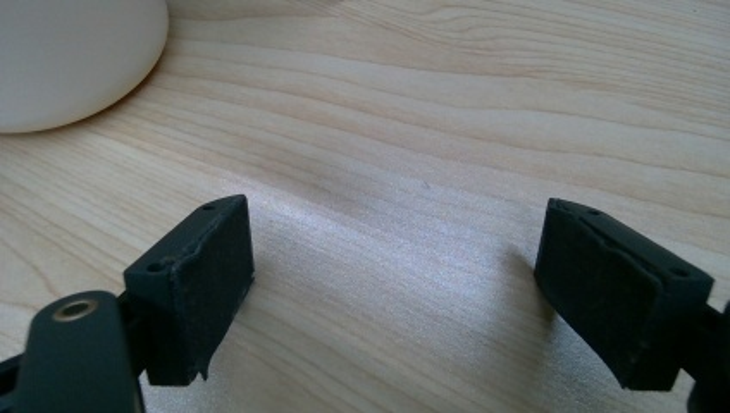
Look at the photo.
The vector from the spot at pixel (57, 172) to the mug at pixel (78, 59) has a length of four centimetres.
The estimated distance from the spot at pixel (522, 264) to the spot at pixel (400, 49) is nine centimetres.
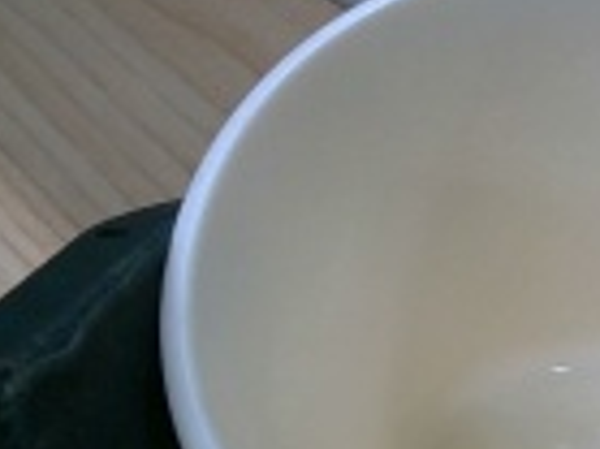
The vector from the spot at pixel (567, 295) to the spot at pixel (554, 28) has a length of four centimetres.
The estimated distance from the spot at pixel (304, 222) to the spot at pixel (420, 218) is two centimetres.
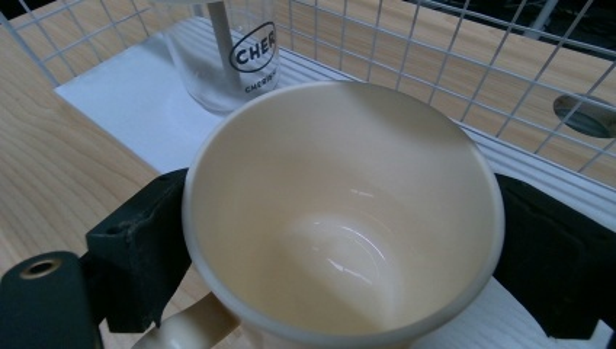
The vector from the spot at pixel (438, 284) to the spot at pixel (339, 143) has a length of six centimetres.
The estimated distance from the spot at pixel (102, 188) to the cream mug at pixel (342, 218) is seventeen centimetres.
